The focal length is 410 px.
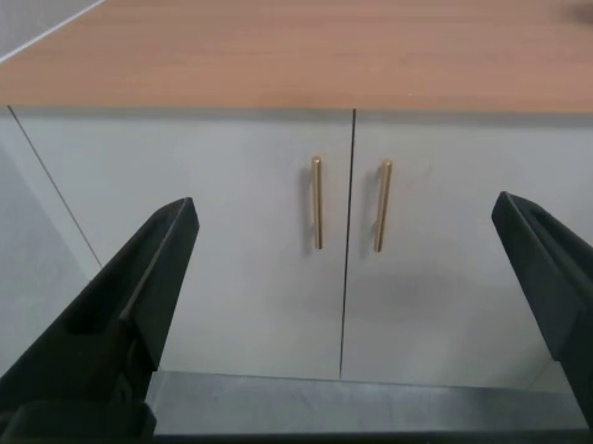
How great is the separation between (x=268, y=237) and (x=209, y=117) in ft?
0.66

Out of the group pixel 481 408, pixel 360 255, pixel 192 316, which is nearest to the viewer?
pixel 360 255

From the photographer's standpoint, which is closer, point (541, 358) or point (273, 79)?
point (273, 79)

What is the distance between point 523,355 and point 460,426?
0.24m

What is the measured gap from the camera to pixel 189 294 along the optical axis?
2.278ft

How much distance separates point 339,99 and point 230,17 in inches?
13.65

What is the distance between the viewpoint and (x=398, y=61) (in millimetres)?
483

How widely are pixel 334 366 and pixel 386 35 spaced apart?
0.65 metres

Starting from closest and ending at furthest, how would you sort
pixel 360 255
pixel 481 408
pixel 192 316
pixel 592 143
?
pixel 592 143 → pixel 360 255 → pixel 192 316 → pixel 481 408

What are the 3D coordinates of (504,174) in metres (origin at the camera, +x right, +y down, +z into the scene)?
(0.255, -0.058, 0.472)

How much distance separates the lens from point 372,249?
1.913 ft

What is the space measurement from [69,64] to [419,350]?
2.439 feet

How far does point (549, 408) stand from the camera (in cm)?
89.2

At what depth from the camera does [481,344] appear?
742 millimetres

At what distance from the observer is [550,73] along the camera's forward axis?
17.81 inches

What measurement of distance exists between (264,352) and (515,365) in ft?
1.70

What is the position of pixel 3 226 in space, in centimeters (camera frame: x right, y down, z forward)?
(-37.6, 0.6, 52.4)

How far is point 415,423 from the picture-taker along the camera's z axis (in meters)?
0.89

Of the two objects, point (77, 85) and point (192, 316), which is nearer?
point (77, 85)

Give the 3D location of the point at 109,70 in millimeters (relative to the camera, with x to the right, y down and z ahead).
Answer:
(-222, -180, 483)

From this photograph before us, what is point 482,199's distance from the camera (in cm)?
50.0

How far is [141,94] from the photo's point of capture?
1.419ft

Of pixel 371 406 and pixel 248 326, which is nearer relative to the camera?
pixel 248 326
